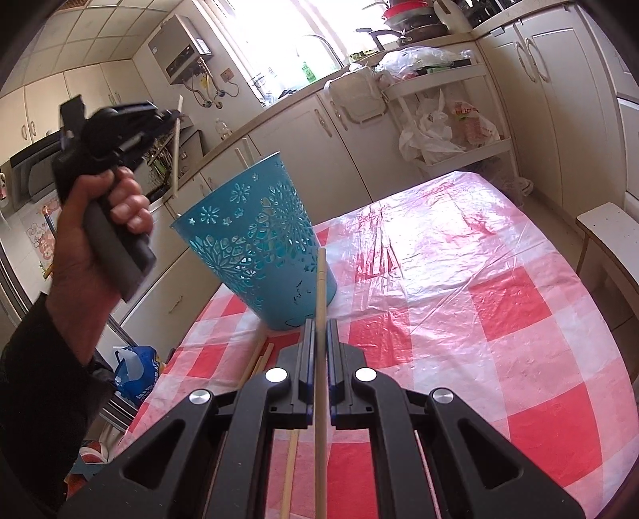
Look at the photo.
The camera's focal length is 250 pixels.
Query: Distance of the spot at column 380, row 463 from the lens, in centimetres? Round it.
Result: The depth is 5 centimetres.
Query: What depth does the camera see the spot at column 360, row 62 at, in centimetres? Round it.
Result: That's 67 centimetres.
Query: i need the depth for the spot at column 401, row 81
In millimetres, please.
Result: The depth is 550 millimetres.
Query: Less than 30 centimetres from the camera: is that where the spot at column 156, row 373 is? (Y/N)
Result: N.
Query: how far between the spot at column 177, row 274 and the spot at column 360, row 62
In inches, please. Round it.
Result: About 56 inches.
